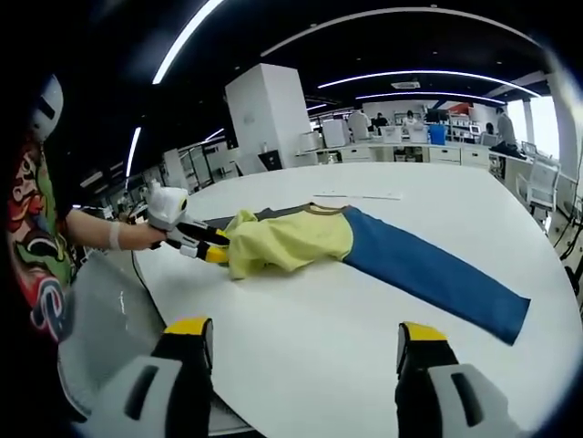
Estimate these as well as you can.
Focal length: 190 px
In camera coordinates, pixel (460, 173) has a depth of 612 mm.
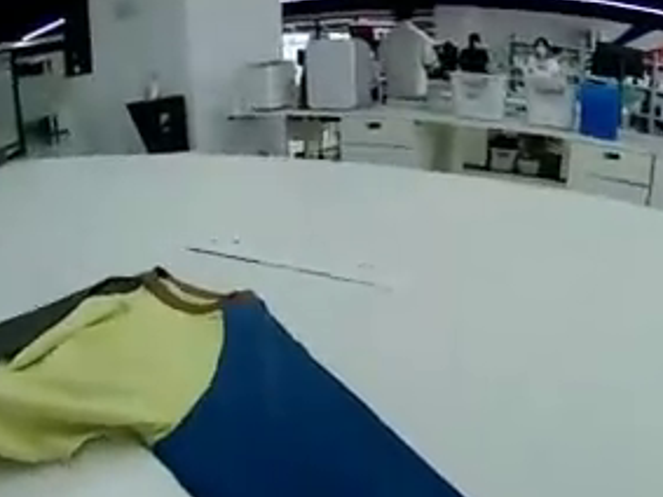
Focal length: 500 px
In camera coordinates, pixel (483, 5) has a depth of 6138 mm.
